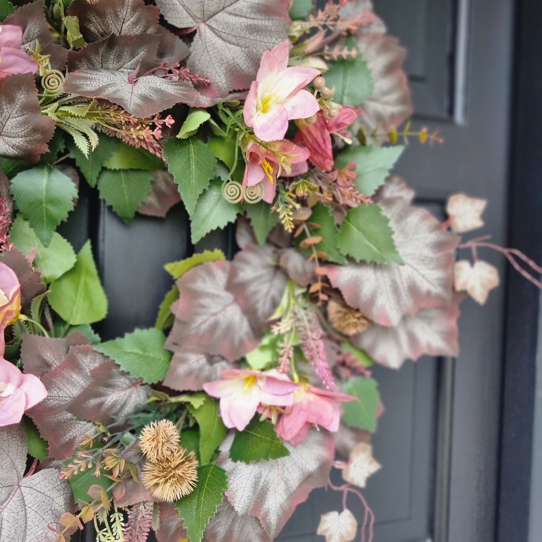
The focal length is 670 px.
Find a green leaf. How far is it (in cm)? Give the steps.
Pixel: (79, 292)
Edges: (76, 324), (87, 240)
Size in the image = √((87 - 76)² + (324 - 240)²) = 85 px
Physical size ≈ 6.7 cm
Distance from the camera = focal length · physical size / size in the image = 670 · 6.7 / 85 = 52.8 cm
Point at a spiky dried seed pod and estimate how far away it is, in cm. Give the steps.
Pixel: (171, 476)
Edges: (146, 488), (197, 463)
Size in the image = √((197 - 146)² + (488 - 463)²) = 57 px
Physical size ≈ 4.1 cm
Distance from the camera = focal length · physical size / size in the image = 670 · 4.1 / 57 = 48.2 cm
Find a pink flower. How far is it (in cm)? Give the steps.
Pixel: (278, 95)
Edges: (264, 140), (288, 41)
Size in the image = √((288 - 264)² + (140 - 41)²) = 102 px
Physical size ≈ 7.3 cm
Distance from the camera = focal length · physical size / size in the image = 670 · 7.3 / 102 = 48.0 cm
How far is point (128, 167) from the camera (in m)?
0.527
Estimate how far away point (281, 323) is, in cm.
55.1
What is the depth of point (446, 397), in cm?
66.4
